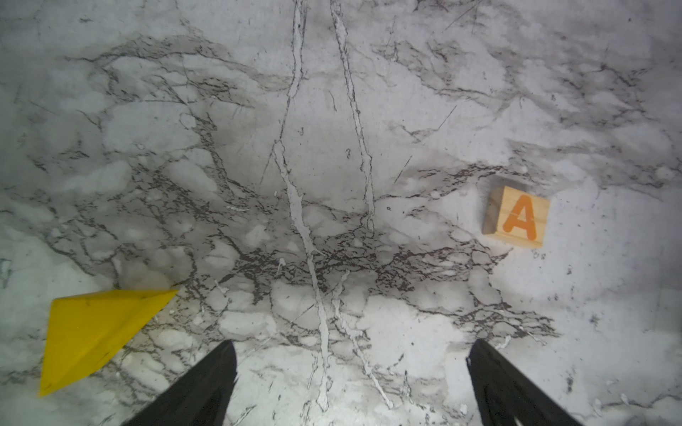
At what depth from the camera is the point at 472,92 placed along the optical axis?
0.561ft

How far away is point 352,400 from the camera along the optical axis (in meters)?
0.142

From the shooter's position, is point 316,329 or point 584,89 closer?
point 316,329

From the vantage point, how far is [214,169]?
15.4 cm

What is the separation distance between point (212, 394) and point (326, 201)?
10.5cm

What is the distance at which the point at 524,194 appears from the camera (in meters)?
0.149

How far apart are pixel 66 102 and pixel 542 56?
32.9 cm

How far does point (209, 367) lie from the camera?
3.01 inches

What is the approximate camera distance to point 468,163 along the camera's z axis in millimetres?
165

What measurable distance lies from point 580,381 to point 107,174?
1.062 ft

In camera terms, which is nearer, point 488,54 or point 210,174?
point 210,174

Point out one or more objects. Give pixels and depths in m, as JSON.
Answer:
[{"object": "yellow wedge", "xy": [96, 332], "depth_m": 0.113}]

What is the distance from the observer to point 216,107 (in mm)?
159

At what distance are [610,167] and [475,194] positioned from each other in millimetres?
103

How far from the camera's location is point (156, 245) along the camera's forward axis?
0.480 ft

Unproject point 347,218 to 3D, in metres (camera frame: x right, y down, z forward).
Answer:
(-0.002, 0.000, 0.155)

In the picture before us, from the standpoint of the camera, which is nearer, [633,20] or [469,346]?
[469,346]

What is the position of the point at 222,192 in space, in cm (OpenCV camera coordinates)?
(-8.2, -1.6, 15.3)
